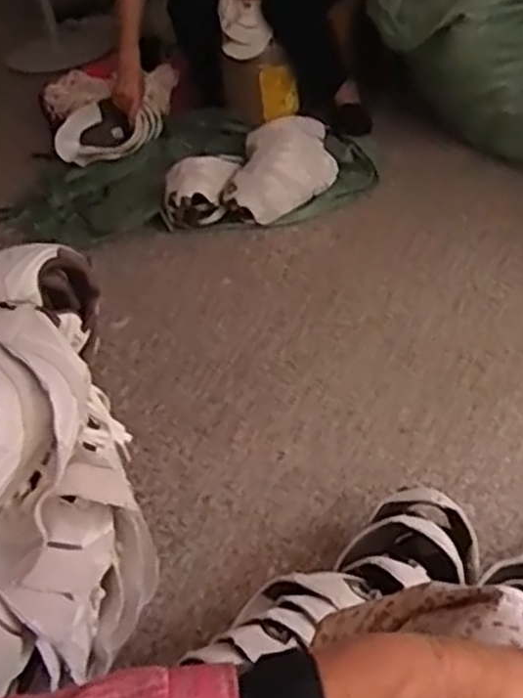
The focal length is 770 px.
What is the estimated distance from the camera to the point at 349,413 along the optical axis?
1.195 meters

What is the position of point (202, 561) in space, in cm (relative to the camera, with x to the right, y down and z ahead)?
(-7.5, 27.4, 100.2)

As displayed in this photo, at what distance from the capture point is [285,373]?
1.269 meters

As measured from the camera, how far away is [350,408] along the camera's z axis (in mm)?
1201

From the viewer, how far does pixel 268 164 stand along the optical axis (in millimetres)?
1530

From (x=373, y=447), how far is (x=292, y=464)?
124mm

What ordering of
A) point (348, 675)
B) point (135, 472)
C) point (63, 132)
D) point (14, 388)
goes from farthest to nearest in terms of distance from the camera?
point (63, 132)
point (135, 472)
point (14, 388)
point (348, 675)

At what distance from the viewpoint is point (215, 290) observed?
1.445 m

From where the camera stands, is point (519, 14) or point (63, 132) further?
point (63, 132)

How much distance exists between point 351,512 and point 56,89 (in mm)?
1241

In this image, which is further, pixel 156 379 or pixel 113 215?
pixel 113 215

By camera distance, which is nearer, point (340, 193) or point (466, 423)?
point (466, 423)

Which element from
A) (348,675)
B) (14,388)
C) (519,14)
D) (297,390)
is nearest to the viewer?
(348,675)

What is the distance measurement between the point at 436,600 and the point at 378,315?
0.901m

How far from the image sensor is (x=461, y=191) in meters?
1.661

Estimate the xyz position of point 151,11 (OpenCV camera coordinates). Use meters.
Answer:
(-0.253, -0.778, 1.785)

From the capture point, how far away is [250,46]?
164.8cm

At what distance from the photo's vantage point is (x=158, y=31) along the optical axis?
6.114 ft

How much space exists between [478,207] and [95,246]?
793 mm

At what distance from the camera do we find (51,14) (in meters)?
2.279

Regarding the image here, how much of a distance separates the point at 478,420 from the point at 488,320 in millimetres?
250

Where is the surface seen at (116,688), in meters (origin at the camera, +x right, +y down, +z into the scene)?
(-0.062, 0.146, 0.337)

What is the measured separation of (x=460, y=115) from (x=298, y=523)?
43.73 inches
